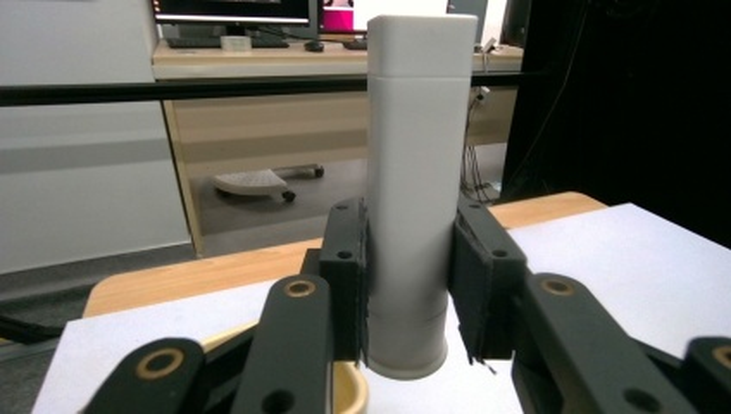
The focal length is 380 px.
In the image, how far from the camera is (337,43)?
1574 mm

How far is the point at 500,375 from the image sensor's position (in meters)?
0.325

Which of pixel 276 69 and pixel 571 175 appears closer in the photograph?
pixel 276 69

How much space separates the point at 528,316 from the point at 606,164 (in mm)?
1679

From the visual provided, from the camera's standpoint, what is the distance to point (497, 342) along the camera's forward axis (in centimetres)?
7.9

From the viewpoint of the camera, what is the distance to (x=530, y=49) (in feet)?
4.443

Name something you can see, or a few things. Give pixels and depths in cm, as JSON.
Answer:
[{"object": "bottle", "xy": [414, 181], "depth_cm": 8.5}]

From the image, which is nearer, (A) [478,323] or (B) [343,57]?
(A) [478,323]

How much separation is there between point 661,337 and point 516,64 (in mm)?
1557

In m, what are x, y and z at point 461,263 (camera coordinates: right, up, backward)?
(0.022, -0.013, -0.088)

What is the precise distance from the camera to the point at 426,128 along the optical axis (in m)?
0.081

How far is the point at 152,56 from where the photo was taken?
1.124 m

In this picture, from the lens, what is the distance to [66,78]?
1.041m

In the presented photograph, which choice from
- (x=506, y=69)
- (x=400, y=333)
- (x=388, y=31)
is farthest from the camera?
(x=506, y=69)

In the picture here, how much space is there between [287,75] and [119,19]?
48.3 cm

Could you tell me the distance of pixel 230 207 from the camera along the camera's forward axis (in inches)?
70.11

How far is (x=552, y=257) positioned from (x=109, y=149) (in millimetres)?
1282

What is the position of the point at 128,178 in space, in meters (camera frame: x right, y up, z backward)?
(-0.786, 0.095, -1.230)
